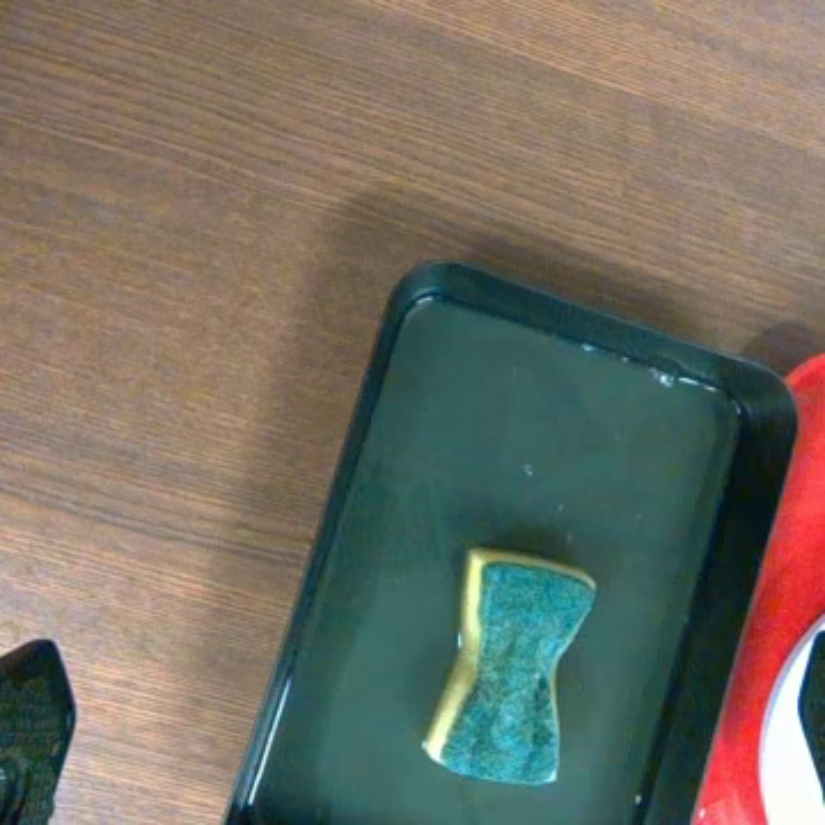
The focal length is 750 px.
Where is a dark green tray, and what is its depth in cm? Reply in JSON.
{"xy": [564, 438], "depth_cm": 35.1}
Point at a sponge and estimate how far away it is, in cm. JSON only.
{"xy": [528, 594], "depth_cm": 31.6}
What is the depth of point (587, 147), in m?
0.368
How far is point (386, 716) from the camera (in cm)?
33.4
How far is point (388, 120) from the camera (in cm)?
35.6
